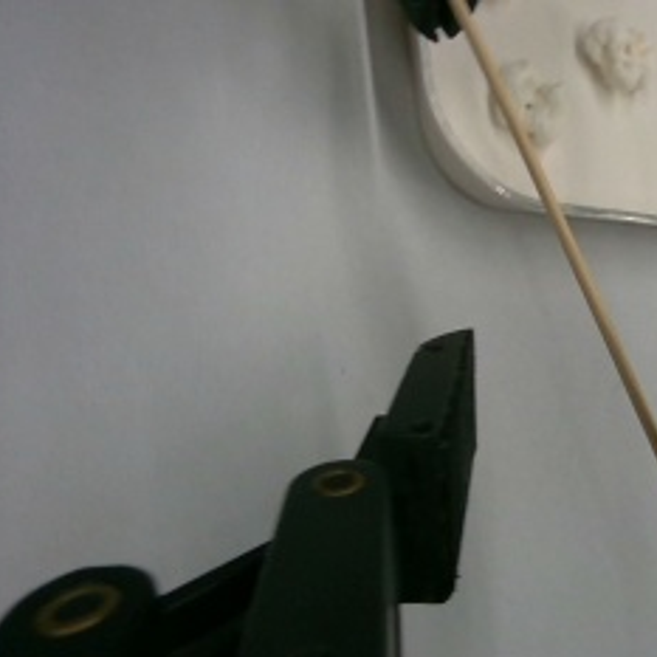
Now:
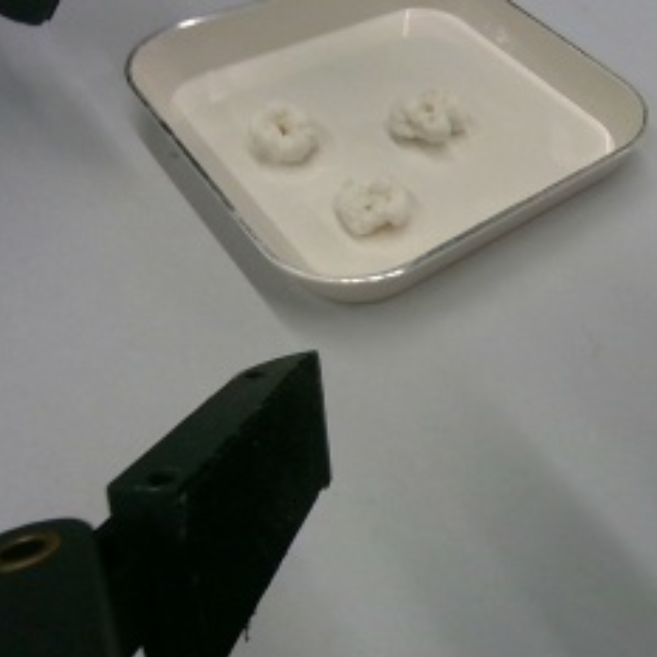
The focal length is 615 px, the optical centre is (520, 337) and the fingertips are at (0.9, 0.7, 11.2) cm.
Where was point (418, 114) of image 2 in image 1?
[619, 49]
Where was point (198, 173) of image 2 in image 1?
out of view
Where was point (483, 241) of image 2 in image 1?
[593, 219]
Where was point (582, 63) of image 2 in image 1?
out of view
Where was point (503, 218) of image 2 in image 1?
[623, 217]
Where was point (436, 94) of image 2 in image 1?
[640, 40]
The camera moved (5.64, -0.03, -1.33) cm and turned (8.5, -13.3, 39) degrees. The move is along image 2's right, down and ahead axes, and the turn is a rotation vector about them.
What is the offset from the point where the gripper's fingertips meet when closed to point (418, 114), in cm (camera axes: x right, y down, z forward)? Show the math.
Same point in image 1: (619, 49)
Lens distortion: small
Without the rotation = (619, 49) rotated by (-8.5, 13.3, -39) degrees = (578, 98)
Disparity in x = 578 − 418 = 160 px
Pixels from centre = 578 − 520 = 58 px
Depth = (focal length × move right − pixels from centre × move ahead) ÷ disparity = (615 × 5.64 − 58 × (-1.33)) ÷ 160 = (3468.6 − (-77.14)) ÷ 160 = 3545.74 ÷ 160 = 22.2 cm
Right of the camera = (x − centre x) × depth ÷ focal length = (418 − 520) × 22.2 ÷ 615 = -3.7 cm
Down from the camera = (y − centre y) × depth ÷ focal length = (114 − 337) × 22.2 ÷ 615 = -8.0 cm
Offset = (right, down, depth) − fingertips = (-3.7, -8.0, 22.2) − (0.9, 0.7, 11.2) = (-4.6, -8.7, 11.0) cm
Between the fingers? no
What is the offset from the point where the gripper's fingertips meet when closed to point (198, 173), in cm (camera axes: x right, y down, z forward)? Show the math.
Same point in image 1: out of view, so can't triangulate
Depth by eye ≈ 18.6 cm
Right of the camera = (x − centre x) × depth ÷ focal length = (198 − 520) × 18.6 ÷ 615 = -9.7 cm
Down from the camera = (y − centre y) × depth ÷ focal length = (173 − 337) × 18.6 ÷ 615 = -5.0 cm
Offset = (right, down, depth) − fingertips = (-9.7, -5.0, 18.6) − (0.9, 0.7, 11.2) = (-10.6, -5.7, 7.4) cm
Between the fingers? no
